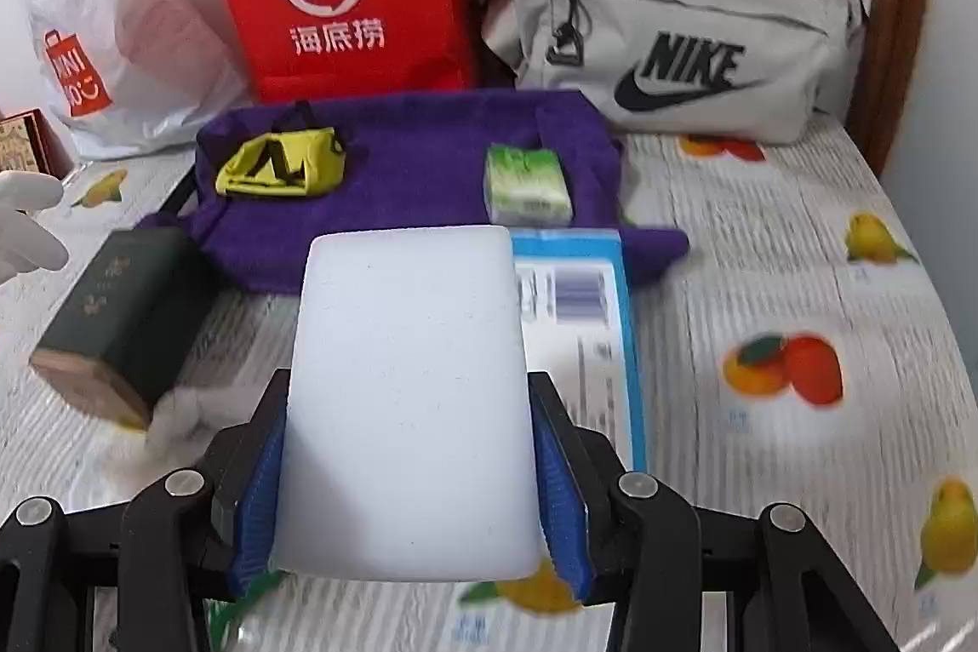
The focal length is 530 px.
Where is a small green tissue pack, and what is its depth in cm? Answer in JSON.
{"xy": [525, 182], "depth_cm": 35.2}
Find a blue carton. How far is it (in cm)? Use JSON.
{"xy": [580, 310], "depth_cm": 23.3}
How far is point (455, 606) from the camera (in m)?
0.194
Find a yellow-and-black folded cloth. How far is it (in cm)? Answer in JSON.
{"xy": [283, 165], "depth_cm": 43.8}
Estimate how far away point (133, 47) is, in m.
0.431
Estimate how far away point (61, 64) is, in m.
0.440
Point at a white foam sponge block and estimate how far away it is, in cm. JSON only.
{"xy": [410, 403], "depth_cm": 10.2}
